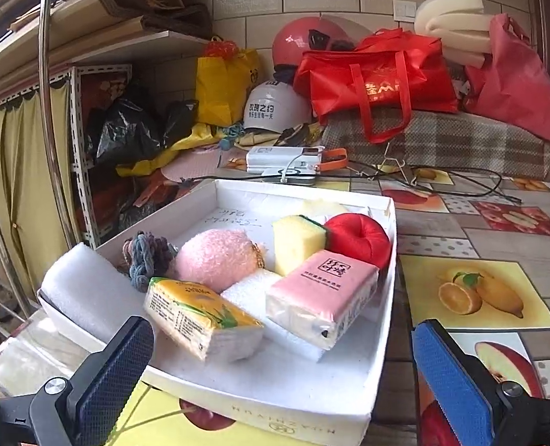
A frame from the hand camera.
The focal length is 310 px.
Depth-wise, point (30,347) or point (97,131): which comes first?
Answer: point (30,347)
Range to point (311,74)? Measure in centimeters.
Answer: 72.1
From the camera, how far is point (391,204)? Measure in centimeters.
Answer: 32.0
Tell me whether point (409,132) is closer to the camera than point (335,252).
Answer: No
How much distance separates the camera from point (345,272)? Measure in centimeters.
Answer: 20.2
What is the Euclidean distance between point (97,131) and point (391,204)? Measure in centimeters.
Answer: 92.8
What distance is there between point (345,272) and point (311,74)? Measure in centimeters.
Answer: 66.0
